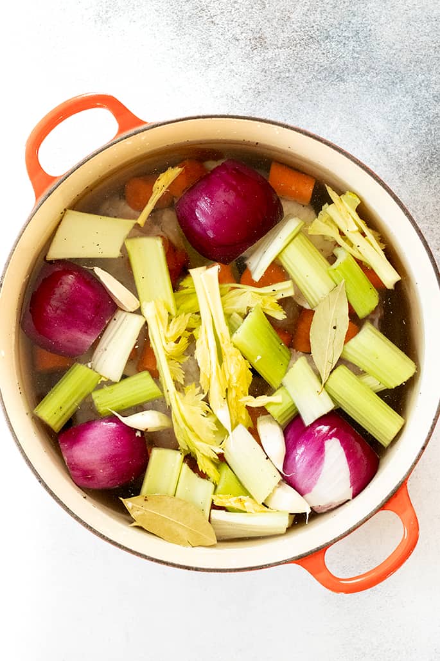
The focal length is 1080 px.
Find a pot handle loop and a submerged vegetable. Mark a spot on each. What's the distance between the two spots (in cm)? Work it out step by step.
Pot handle loop: at (385, 566), depth ≈ 65.8 cm
Submerged vegetable: at (228, 211), depth ≈ 67.6 cm
Offset across the image ≈ 23.8 cm
Depth offset = 67.6 - 65.8 = 1.8 cm
Total distance = sqrt(offset across the image^2 + depth offset^2) = sqrt(23.8^2 + 1.8^2) = 23.9 cm
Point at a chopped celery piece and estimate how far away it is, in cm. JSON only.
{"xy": [185, 401], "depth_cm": 68.6}
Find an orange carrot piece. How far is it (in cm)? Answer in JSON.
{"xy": [305, 331], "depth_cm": 70.2}
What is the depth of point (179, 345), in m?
0.688
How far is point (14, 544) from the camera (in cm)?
74.4
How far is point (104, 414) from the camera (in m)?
0.699
